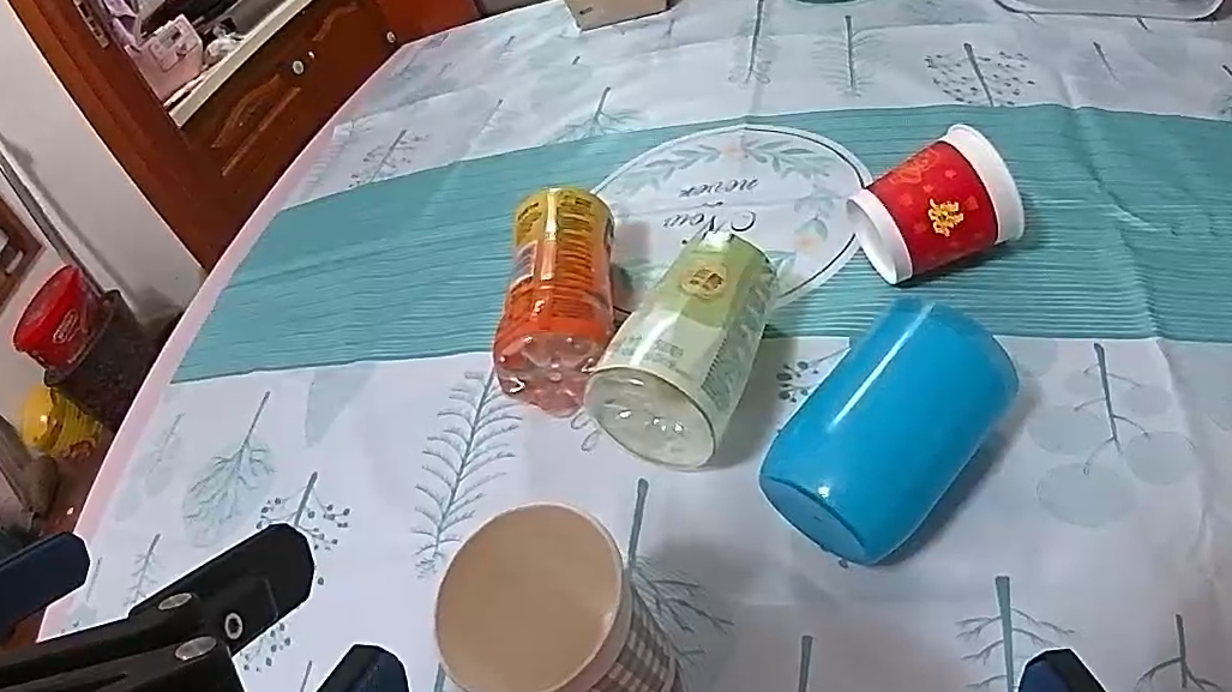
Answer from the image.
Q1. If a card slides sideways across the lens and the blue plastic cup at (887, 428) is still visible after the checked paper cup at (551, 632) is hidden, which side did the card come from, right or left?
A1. left

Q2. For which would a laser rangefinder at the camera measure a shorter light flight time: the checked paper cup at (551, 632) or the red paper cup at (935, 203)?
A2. the checked paper cup

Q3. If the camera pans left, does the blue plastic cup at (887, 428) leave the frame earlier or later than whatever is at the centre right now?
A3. earlier

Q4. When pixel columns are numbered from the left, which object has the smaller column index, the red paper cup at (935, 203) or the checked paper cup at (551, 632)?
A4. the checked paper cup

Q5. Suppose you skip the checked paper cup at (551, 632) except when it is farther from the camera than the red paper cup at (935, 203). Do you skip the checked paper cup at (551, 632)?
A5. yes

